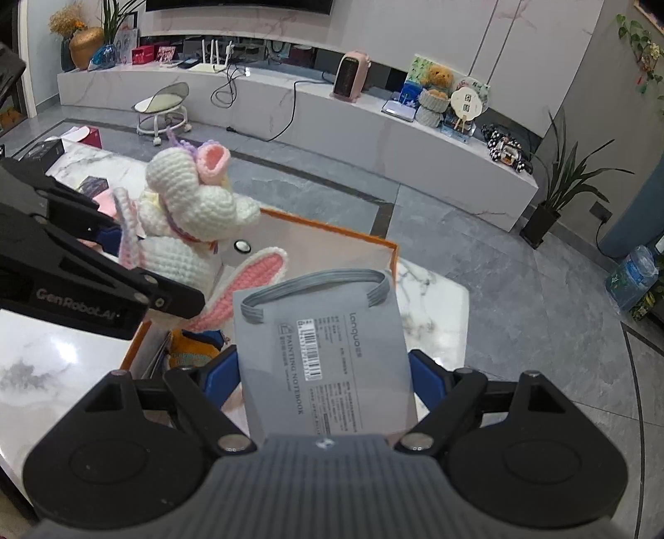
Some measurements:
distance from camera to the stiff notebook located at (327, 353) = 5.1 in
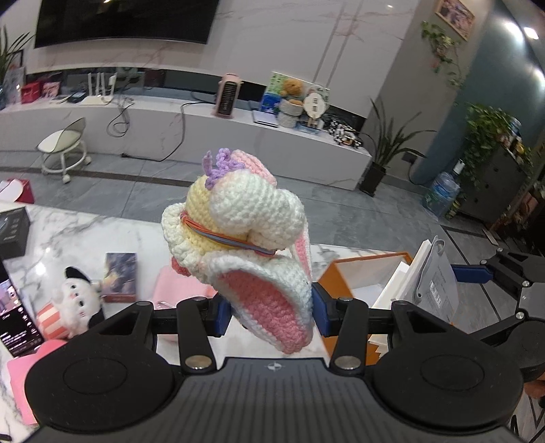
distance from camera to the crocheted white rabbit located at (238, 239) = 4.6 in
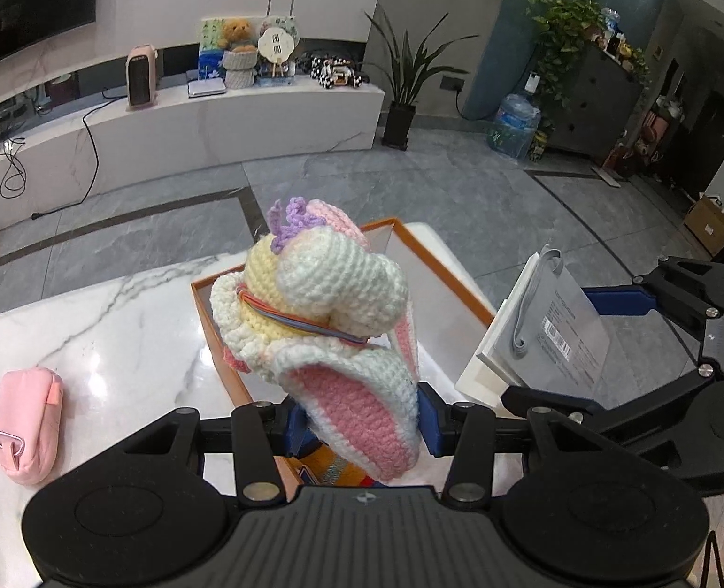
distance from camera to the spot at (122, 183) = 43.4 in
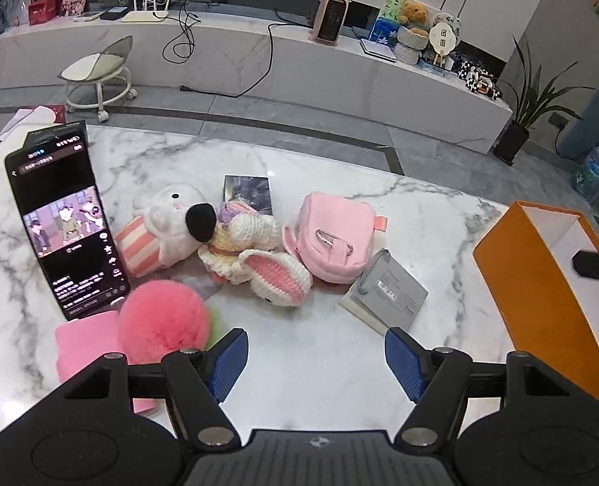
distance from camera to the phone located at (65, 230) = 9.8 in
